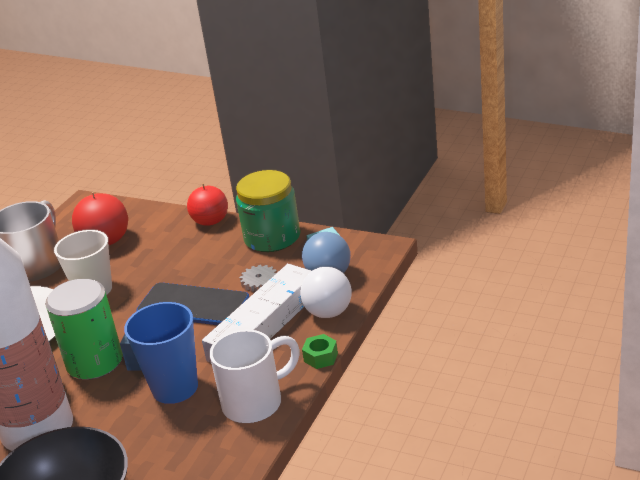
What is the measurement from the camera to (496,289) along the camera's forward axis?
2.691 m

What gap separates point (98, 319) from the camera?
1.280 meters

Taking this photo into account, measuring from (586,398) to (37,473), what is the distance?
1473 millimetres

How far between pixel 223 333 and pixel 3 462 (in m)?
0.309

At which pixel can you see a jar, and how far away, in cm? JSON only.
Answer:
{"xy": [267, 211], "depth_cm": 147.1}

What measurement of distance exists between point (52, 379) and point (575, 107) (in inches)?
97.48

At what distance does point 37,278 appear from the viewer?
60.00 inches

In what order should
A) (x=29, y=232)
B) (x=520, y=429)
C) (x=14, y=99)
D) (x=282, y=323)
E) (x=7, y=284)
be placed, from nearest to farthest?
(x=7, y=284) → (x=282, y=323) → (x=29, y=232) → (x=520, y=429) → (x=14, y=99)

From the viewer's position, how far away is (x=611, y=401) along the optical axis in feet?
7.552

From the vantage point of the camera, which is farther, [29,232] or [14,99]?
[14,99]

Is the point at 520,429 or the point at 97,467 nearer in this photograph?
the point at 97,467

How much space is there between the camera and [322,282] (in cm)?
133.0

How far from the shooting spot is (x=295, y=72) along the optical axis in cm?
246.9

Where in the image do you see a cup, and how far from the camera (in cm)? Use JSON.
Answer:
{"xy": [167, 357], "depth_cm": 121.3}

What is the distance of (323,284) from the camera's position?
1.329 m

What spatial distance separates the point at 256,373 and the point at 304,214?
1.533 meters

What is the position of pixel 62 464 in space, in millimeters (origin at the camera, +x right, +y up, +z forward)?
(-290, -253, 1173)

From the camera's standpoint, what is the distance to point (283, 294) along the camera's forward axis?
4.476ft

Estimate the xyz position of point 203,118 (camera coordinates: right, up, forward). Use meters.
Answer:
(-0.418, 0.435, 3.737)
